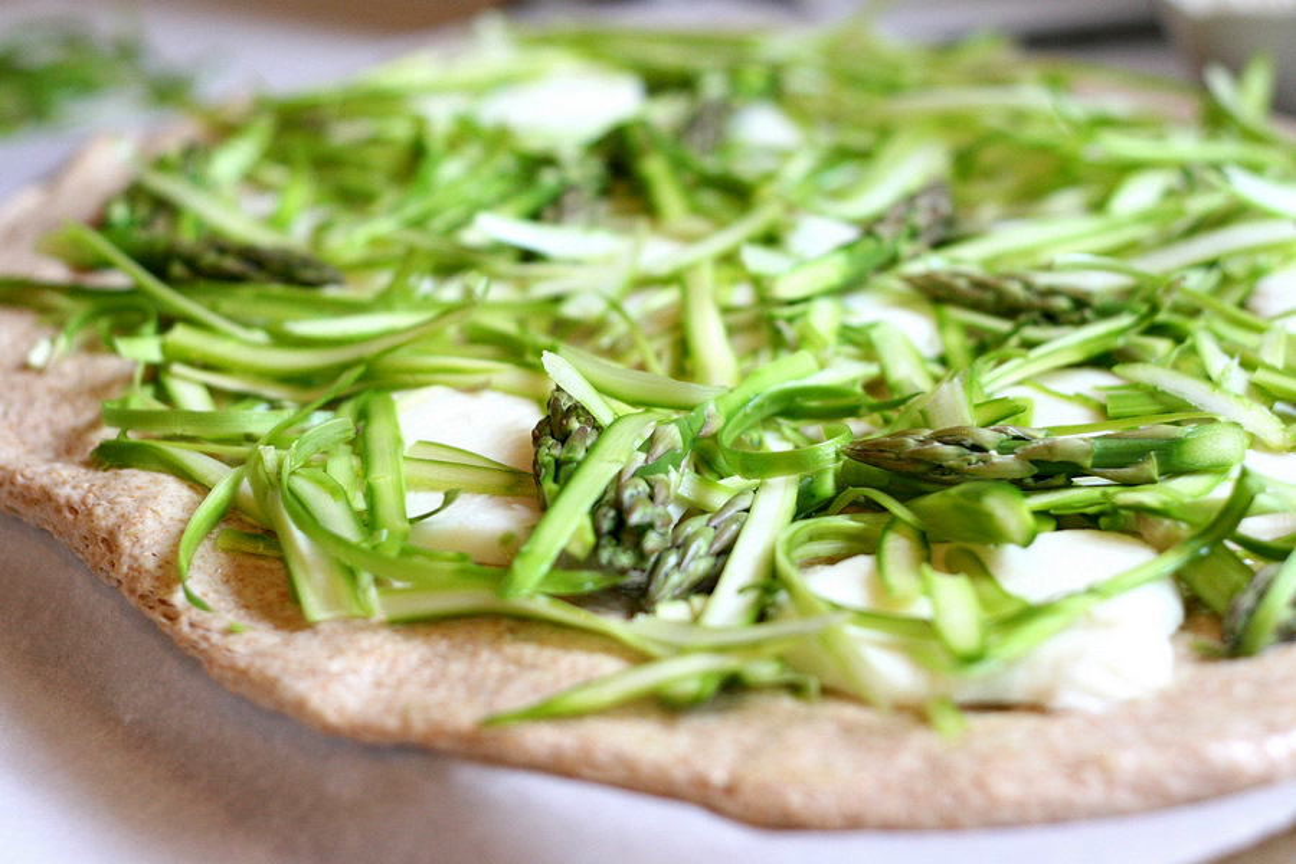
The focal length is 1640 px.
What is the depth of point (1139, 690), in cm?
22.9
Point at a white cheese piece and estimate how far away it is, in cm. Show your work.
Location: (1049, 668)
Edges: (795, 657), (1181, 622)
Apparent span = √((1181 - 795)² + (657 - 622)²) = 388 px
Real span ≈ 5.5 cm
Distance = focal length · real span / apparent span = 1640 · 5.5 / 388 = 23.2 cm
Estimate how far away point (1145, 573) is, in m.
0.24
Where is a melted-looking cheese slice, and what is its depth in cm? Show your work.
Location: (486, 439)
Edges: (464, 392), (484, 563)
Apparent span = √((484 - 464)² + (563 - 392)²) = 172 px
Real span ≈ 3.0 cm
Distance = focal length · real span / apparent span = 1640 · 3.0 / 172 = 28.6 cm
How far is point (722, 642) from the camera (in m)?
0.23
